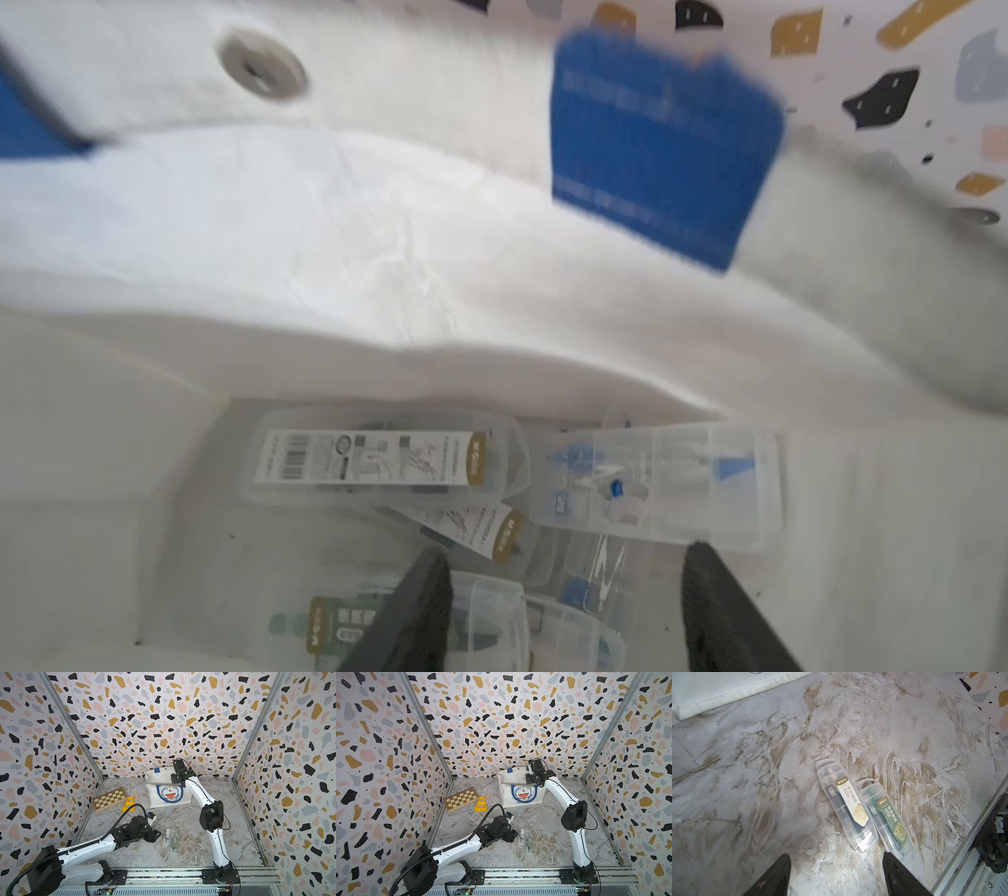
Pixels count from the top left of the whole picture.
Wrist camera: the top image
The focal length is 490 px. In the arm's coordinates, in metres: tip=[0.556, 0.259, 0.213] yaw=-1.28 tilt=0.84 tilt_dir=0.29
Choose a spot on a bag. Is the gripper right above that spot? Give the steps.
Bag: at (335, 223)
Spot straight below the gripper: (567, 529)
Error right in the picture ~ -0.066 m
Error up in the picture ~ 0.078 m
Picture right, in the arm's axes = (cos(yaw), sin(yaw)) = (cos(-1.28), sin(-1.28)) = (0.287, -0.958)
Picture up, in the arm's axes = (-sin(yaw), cos(yaw)) = (0.958, 0.287)
Move = error right * picture right + error up * picture up = -0.066 * (0.287, -0.958) + 0.078 * (0.958, 0.287) = (0.056, 0.086) m
New position = tip + move = (0.556, 0.259) + (0.056, 0.086) = (0.612, 0.345) m
Length of the move = sqrt(0.056**2 + 0.086**2) = 0.103 m
Lined up (within 0.02 m)? 0.103 >= 0.02, so no
